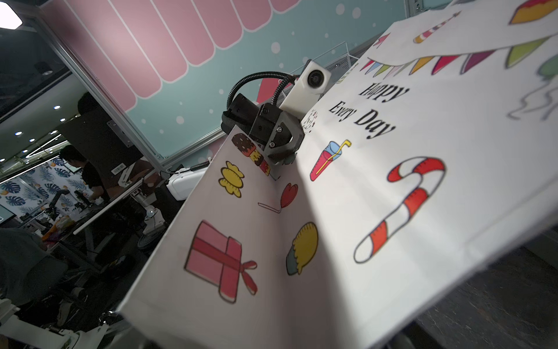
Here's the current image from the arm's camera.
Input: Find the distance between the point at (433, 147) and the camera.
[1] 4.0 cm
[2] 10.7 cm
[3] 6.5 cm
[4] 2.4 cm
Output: [3]
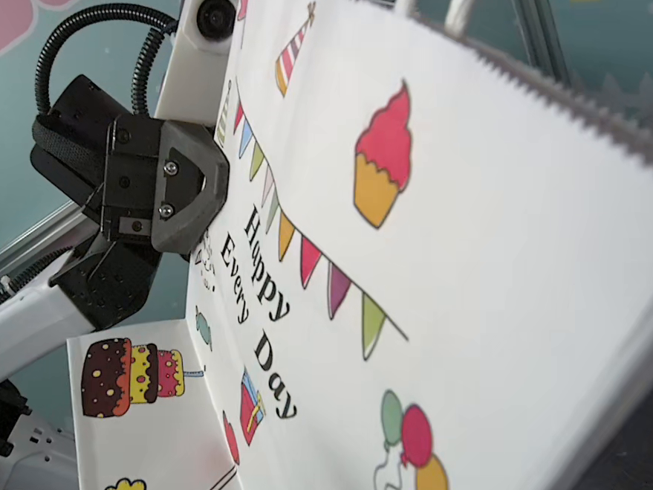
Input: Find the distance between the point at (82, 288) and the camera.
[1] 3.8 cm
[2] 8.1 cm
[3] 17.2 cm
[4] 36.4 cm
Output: [4]
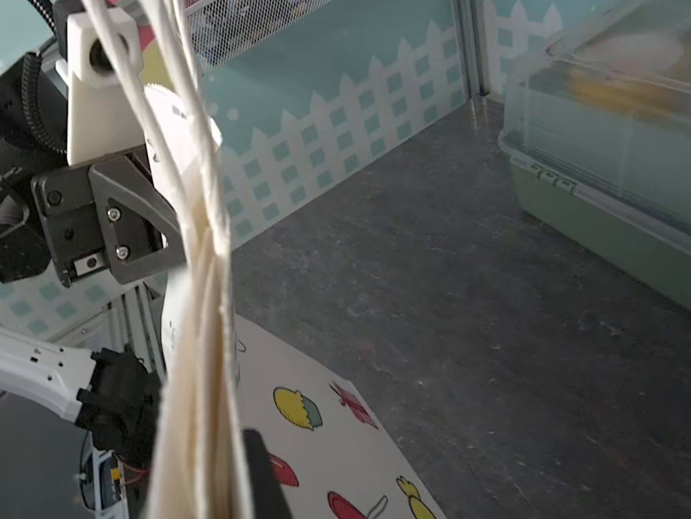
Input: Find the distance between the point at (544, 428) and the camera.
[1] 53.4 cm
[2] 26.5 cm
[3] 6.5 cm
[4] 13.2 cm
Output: [1]
